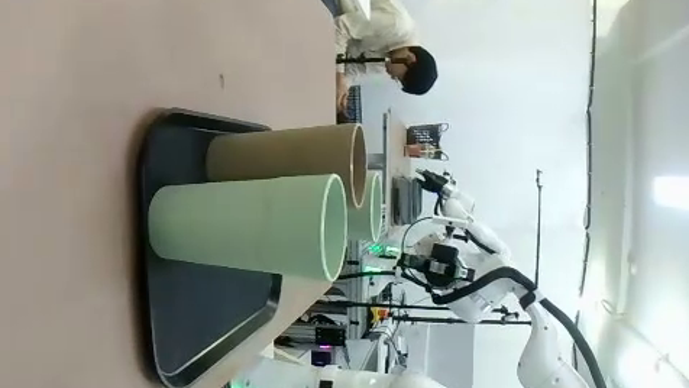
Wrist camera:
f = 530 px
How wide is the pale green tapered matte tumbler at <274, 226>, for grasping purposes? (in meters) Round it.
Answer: 0.07 meters
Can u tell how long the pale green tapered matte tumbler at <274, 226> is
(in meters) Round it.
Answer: 0.16 meters
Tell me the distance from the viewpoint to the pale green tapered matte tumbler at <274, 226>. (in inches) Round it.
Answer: 15 inches
